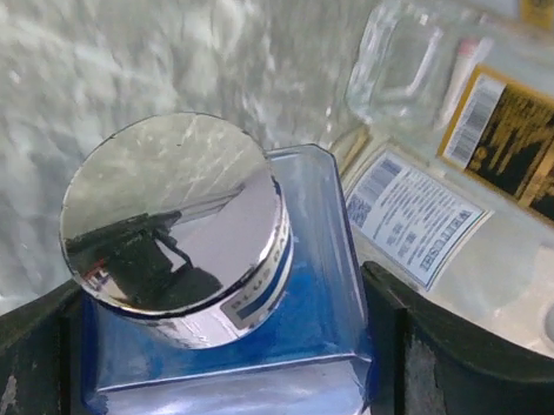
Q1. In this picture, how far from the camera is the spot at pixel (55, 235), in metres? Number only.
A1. 0.202

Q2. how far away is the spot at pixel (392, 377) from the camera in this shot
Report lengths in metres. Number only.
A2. 0.106

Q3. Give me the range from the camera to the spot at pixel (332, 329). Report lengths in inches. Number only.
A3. 3.9

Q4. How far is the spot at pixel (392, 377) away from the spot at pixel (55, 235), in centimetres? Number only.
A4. 15.0

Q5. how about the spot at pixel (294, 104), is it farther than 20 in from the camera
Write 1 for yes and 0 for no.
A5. 0

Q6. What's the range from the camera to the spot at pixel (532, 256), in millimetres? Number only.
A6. 235

